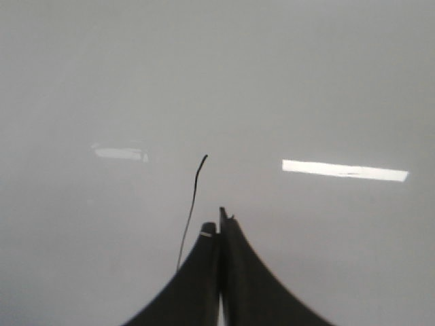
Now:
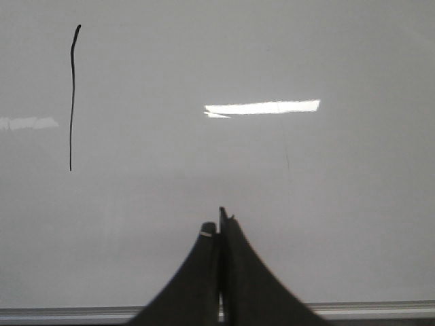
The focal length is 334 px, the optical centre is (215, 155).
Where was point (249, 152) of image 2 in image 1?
[345, 299]
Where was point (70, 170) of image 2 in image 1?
hidden
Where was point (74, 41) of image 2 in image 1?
[200, 166]
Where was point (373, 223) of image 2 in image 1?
out of view
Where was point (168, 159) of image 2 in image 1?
hidden
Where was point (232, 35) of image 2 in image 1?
[341, 185]
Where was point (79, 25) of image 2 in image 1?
[207, 155]
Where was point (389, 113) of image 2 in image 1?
out of view
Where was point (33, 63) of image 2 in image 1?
[165, 180]
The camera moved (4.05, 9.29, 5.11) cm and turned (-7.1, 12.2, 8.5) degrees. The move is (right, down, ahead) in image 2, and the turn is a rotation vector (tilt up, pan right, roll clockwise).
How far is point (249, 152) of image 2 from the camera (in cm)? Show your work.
In image 1: (345, 299)
Lens distortion: small
Without the rotation = (345, 299) rotated by (7.1, -12.2, -8.5) degrees = (280, 232)
Shift in y = 232 - 152 = 80 px
Pixels from centre = 232 - 155 = 77 px
Depth = (focal length * move down - pixels from centre * move ahead) / shift = (334 * 9.29 - 77 * 5.11) / 80 = (3102.86 - 393.47) / 80 = 2709.39 / 80 = 33.9 cm
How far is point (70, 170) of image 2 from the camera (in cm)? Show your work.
In image 1: hidden, so can't triangulate
Depth: about 36.0 cm
